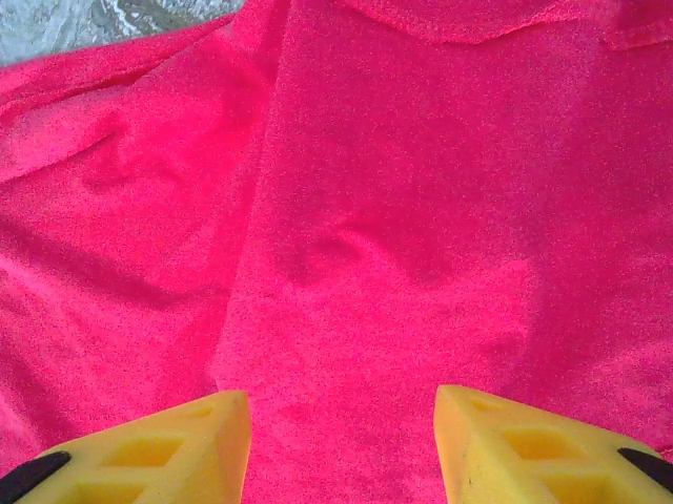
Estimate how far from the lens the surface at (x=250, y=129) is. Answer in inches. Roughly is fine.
That's 8 inches.

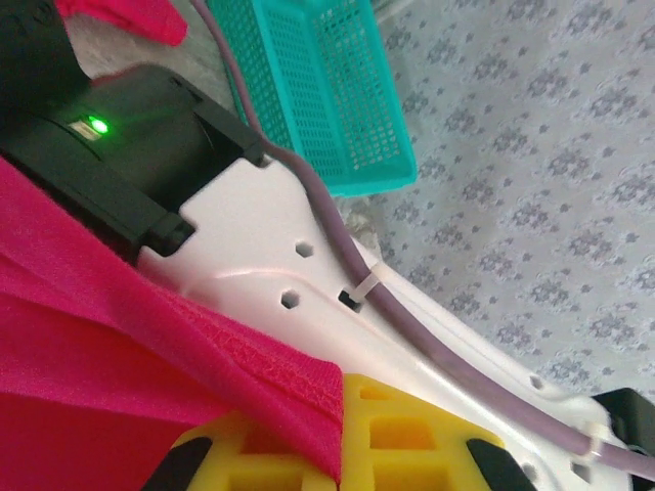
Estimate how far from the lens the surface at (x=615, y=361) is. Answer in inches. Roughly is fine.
That's 21 inches.

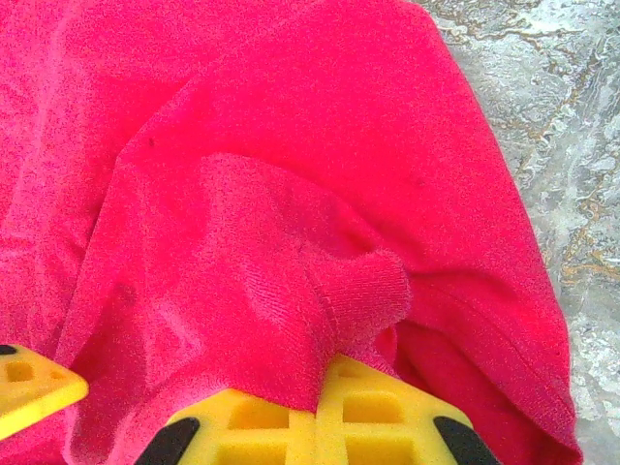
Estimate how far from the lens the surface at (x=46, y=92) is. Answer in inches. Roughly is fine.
That's 12 inches.

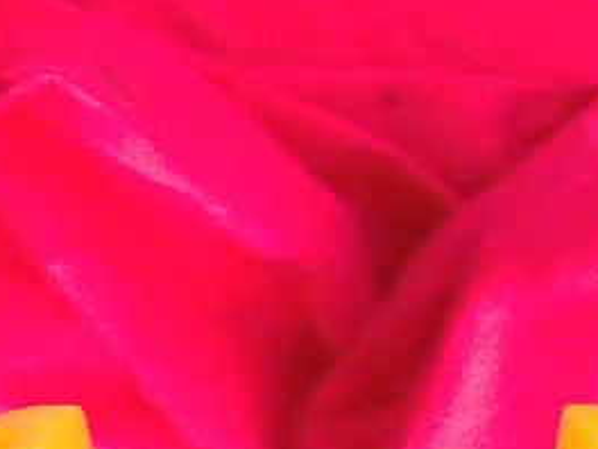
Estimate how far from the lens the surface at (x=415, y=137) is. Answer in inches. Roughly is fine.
That's 9 inches.

